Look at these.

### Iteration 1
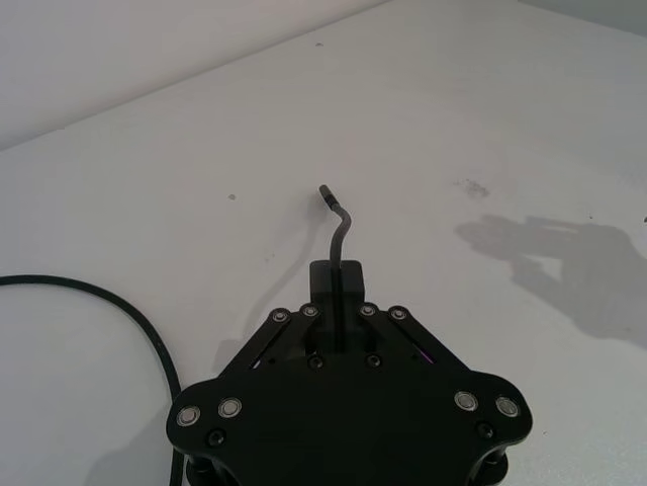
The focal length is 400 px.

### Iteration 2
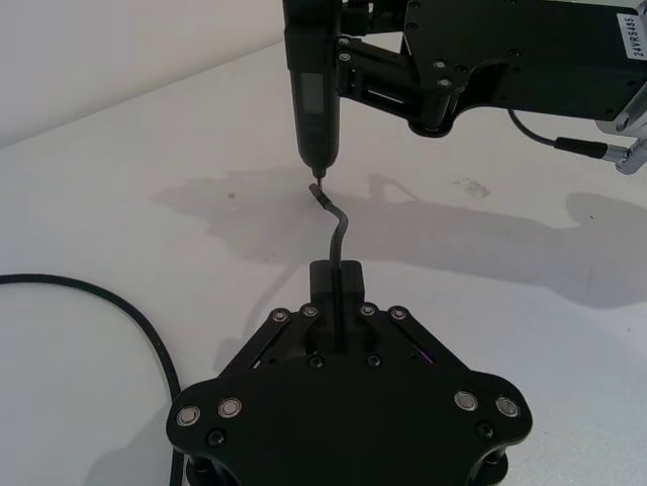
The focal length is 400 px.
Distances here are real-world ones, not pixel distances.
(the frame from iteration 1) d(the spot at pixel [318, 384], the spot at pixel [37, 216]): 282 millimetres
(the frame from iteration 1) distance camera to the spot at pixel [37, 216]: 288 millimetres
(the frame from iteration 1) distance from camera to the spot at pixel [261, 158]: 342 millimetres
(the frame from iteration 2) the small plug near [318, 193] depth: 309 millimetres
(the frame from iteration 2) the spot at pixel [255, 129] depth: 371 millimetres
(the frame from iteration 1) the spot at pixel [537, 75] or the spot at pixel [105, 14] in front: The spot at pixel [105, 14]
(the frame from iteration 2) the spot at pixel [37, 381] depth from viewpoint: 215 millimetres
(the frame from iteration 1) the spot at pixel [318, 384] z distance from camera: 104 millimetres
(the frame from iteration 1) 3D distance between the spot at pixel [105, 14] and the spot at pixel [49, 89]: 77 millimetres
